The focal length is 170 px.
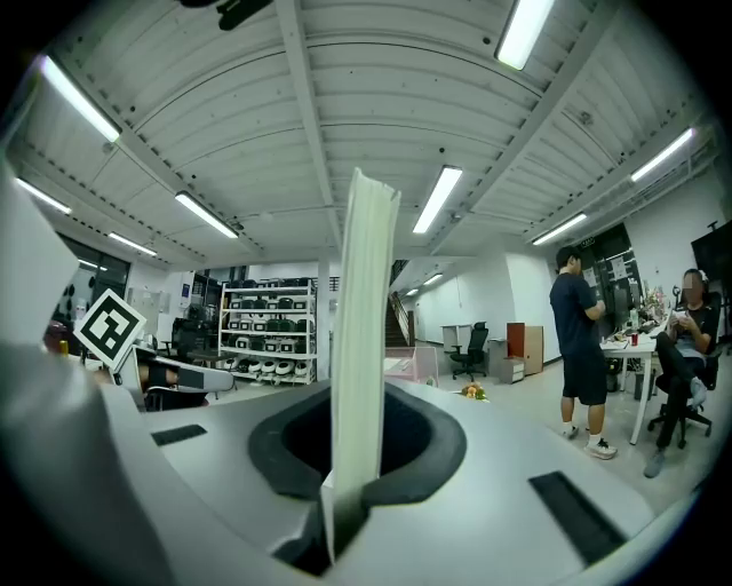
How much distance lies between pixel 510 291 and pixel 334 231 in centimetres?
349.2

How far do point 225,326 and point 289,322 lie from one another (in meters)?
1.804

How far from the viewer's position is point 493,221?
8.662 feet

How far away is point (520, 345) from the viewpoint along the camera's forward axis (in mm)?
2388

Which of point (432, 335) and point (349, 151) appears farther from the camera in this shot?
point (432, 335)

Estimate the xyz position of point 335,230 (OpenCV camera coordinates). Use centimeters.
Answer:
(-48.6, -103.0, 285.2)

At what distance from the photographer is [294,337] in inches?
125.17

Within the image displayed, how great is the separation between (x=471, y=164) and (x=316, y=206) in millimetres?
2162

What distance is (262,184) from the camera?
185.6 cm

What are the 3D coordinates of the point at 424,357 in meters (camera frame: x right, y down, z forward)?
(0.289, 0.319, 0.768)

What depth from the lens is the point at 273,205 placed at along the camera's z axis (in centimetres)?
228.5

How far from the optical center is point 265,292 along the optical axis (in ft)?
10.917

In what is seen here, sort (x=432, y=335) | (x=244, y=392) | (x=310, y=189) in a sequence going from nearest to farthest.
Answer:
(x=310, y=189) → (x=244, y=392) → (x=432, y=335)

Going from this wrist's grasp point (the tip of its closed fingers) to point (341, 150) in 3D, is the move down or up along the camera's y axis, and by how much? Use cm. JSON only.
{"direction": "up", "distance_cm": 153.1}

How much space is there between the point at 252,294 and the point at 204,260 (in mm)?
2103

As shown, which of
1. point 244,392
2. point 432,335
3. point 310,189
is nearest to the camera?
point 310,189

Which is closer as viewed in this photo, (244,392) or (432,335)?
(244,392)

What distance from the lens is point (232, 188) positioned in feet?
5.899

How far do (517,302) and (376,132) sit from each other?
11.739 ft

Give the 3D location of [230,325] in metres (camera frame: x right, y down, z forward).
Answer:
(-2.923, 0.764, 3.203)

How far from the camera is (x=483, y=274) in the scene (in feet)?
11.492

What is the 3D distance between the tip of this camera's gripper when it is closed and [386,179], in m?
2.355

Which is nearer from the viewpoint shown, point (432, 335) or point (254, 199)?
point (254, 199)

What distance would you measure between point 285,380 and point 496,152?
4477mm

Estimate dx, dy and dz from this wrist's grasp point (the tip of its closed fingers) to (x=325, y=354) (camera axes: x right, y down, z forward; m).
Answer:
(-0.761, 1.208, 3.170)

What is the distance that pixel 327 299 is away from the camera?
11.696 feet

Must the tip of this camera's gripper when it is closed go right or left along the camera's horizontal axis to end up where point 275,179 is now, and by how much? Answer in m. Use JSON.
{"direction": "left", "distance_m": 1.104}
